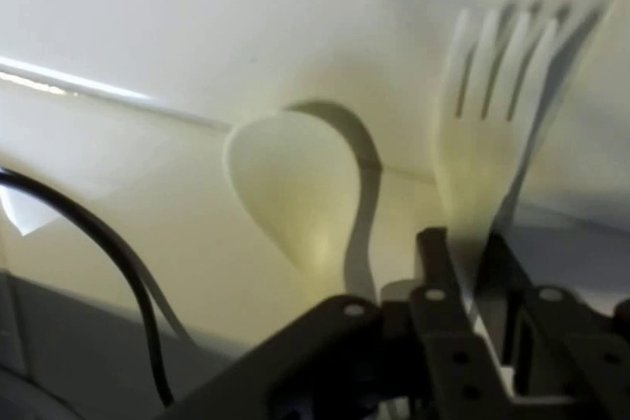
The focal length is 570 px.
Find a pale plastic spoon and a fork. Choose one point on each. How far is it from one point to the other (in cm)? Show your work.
Pale plastic spoon: pixel (292, 168), depth ~ 15.4 cm
Fork: pixel (485, 112), depth ~ 14.5 cm
Offset across the image ~ 5.2 cm
Depth offset = 15.4 - 14.5 = 0.9 cm
Distance = sqrt(offset across the image**2 + depth offset**2) = sqrt(5.2**2 + 0.9**2) = 5.3 cm
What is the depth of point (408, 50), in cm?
13.8
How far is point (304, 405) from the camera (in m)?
0.101
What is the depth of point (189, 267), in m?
0.189
